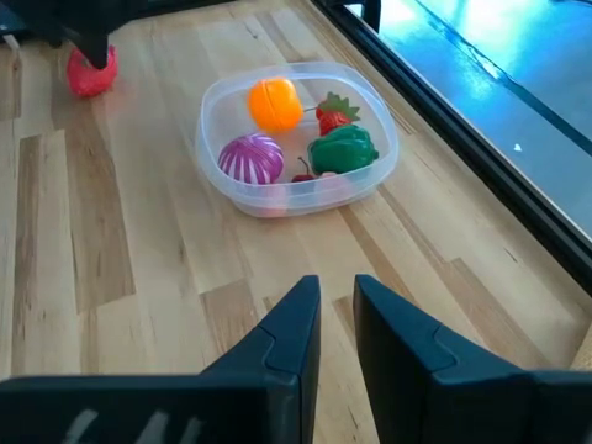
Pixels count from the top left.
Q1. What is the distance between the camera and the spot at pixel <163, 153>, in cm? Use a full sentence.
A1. Looking through the camera, the spot at pixel <163, 153> is about 40.4 cm away.

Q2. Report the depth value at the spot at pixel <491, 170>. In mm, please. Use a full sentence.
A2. Looking through the camera, the spot at pixel <491, 170> is about 362 mm away.

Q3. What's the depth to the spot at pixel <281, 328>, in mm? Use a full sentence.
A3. Looking through the camera, the spot at pixel <281, 328> is about 74 mm away.

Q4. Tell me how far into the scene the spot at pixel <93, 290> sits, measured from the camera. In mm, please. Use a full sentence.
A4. The spot at pixel <93, 290> sits 310 mm from the camera.

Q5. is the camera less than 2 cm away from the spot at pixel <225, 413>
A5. No.

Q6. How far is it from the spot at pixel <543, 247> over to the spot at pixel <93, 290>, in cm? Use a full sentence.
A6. The vector from the spot at pixel <543, 247> to the spot at pixel <93, 290> has a length of 36.0 cm.

